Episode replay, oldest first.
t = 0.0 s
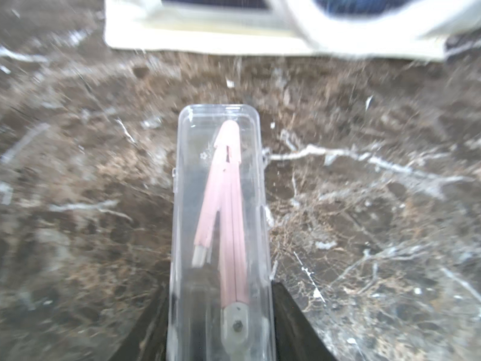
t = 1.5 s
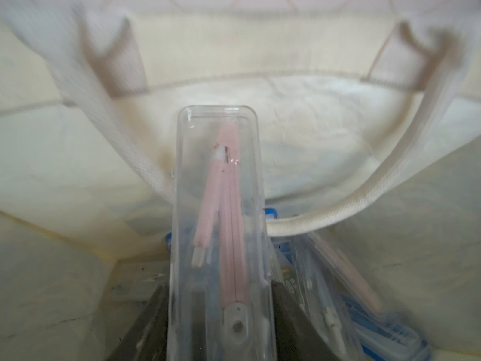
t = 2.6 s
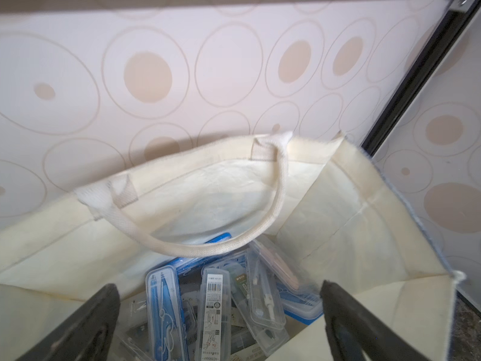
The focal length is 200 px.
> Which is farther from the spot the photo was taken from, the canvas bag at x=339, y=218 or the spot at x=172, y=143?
the spot at x=172, y=143
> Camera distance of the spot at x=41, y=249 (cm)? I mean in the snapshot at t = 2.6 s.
roughly 15cm
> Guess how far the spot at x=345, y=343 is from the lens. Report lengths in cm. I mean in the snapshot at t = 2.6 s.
roughly 9cm
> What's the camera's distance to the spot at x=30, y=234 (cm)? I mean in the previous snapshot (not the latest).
roughly 13cm
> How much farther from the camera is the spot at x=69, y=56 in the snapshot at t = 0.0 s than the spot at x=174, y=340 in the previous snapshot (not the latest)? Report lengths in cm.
11cm
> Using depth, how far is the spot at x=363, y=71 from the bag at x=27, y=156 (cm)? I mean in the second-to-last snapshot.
roughly 18cm
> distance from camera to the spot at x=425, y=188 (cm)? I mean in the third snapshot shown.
roughly 53cm
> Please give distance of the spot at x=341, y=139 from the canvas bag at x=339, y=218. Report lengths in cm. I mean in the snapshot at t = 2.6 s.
roughly 10cm
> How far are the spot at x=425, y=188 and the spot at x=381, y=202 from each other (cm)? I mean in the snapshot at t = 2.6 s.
roughly 43cm
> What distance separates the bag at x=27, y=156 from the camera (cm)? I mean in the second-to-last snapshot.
roughly 9cm
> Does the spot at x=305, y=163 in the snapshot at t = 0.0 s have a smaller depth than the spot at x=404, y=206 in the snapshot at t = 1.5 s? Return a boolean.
true
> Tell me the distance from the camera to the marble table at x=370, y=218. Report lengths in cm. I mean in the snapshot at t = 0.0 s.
roughly 17cm
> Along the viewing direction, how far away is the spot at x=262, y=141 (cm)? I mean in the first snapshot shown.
roughly 17cm
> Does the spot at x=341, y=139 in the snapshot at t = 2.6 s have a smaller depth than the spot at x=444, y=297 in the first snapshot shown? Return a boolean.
false
